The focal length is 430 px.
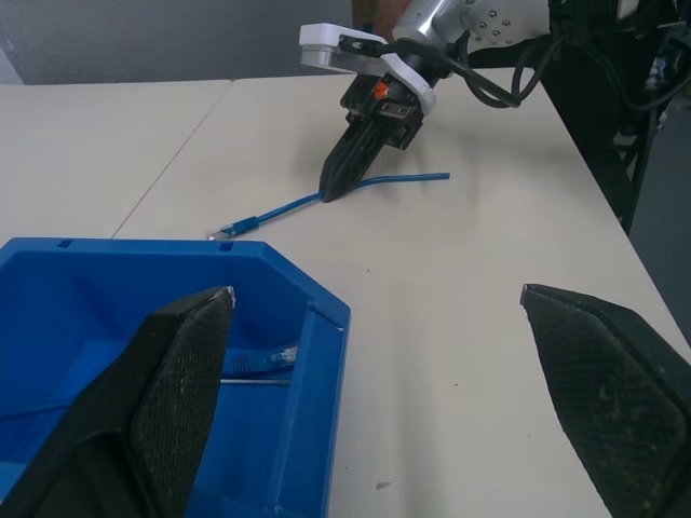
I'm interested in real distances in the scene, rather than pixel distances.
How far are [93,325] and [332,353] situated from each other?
15.0 cm

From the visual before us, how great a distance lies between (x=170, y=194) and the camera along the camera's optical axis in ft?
1.269

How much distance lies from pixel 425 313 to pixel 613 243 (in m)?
0.152

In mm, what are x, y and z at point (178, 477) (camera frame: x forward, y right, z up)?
(69, -28, -36)

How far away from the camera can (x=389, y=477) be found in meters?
0.195

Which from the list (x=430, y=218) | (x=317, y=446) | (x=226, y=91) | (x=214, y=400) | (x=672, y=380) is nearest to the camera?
(x=672, y=380)

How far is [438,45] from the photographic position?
328 mm

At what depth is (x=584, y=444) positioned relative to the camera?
0.078 meters

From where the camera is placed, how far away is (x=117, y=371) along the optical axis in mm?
64

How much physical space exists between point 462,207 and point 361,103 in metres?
0.115

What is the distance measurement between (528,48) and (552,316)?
1.024 ft

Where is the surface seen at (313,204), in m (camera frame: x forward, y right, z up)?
(0.350, -0.026, 0.046)

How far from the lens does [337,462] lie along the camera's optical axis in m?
0.202

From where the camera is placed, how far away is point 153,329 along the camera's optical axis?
74 millimetres

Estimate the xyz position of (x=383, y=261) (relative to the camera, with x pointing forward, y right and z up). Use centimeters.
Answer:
(29.4, 2.6, -0.1)

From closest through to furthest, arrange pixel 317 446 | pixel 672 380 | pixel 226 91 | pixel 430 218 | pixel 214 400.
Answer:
pixel 672 380 → pixel 214 400 → pixel 317 446 → pixel 430 218 → pixel 226 91

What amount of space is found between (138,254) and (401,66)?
0.767 ft

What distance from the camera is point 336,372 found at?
7.56 inches

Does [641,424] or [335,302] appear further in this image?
[335,302]

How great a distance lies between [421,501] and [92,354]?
7.87 inches

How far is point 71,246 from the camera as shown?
0.209m

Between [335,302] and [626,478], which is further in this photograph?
[335,302]

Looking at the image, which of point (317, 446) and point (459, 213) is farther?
point (459, 213)
